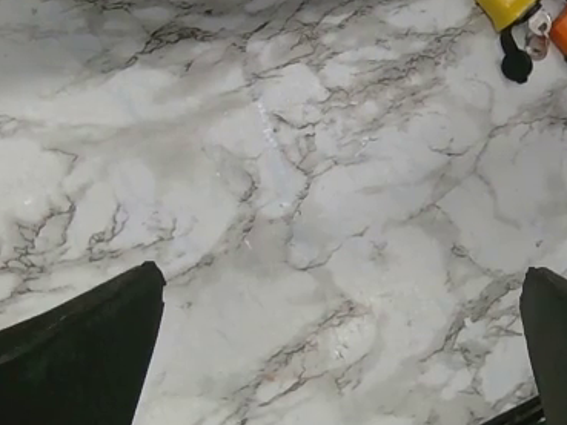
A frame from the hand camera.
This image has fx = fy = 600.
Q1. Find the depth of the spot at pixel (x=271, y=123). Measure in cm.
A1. 38.4 cm

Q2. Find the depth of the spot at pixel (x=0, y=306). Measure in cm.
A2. 34.5 cm

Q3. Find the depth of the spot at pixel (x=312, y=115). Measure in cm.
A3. 39.1 cm

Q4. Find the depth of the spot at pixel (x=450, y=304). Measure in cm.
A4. 41.1 cm

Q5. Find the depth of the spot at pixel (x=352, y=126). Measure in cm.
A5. 39.7 cm

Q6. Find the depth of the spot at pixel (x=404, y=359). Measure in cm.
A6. 40.1 cm

